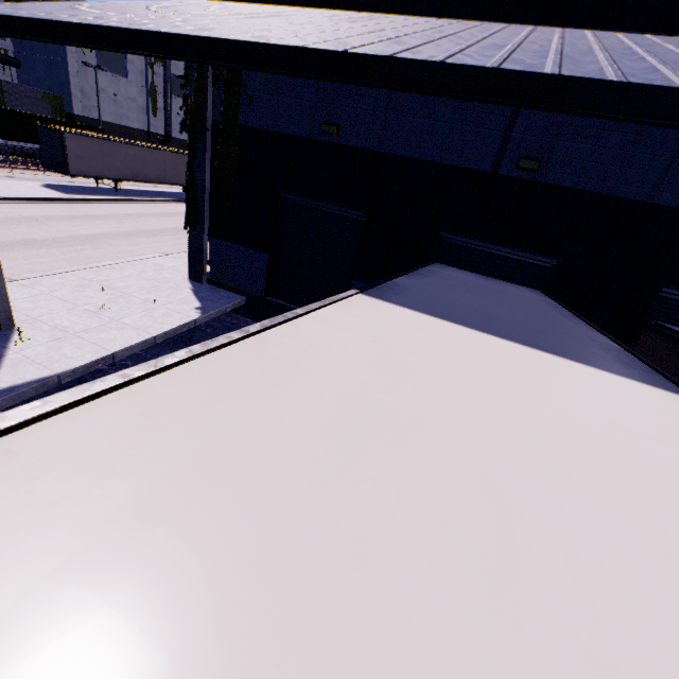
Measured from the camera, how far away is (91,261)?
511 inches

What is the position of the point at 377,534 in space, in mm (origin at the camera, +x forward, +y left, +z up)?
(755, -84, -433)

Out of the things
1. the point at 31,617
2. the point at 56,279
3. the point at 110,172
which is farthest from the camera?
the point at 110,172

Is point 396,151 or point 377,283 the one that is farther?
point 396,151

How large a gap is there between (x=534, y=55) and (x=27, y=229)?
19.5 m

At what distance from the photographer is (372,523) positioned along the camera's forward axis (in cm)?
78

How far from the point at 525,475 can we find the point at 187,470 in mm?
1006

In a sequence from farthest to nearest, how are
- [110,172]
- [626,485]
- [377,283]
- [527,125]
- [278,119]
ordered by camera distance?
[110,172]
[278,119]
[527,125]
[377,283]
[626,485]

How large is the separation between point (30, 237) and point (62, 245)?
1516 millimetres

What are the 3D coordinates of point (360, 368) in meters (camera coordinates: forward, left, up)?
(1.56, -0.10, -0.13)

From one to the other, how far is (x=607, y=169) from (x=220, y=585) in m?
9.84

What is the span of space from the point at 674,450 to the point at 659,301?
28.7ft

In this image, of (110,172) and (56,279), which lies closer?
(56,279)

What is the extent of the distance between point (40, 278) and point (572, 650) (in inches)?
535

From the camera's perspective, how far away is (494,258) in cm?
884

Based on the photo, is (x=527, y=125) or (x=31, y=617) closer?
(x=31, y=617)

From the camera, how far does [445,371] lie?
1775 mm

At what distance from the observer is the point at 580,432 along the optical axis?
4.86ft

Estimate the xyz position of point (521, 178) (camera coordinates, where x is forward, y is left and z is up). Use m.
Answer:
(7.91, -4.24, 3.74)

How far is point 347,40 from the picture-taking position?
3.80m

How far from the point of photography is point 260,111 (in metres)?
9.70

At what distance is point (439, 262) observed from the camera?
940 cm

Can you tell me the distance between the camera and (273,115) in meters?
9.59
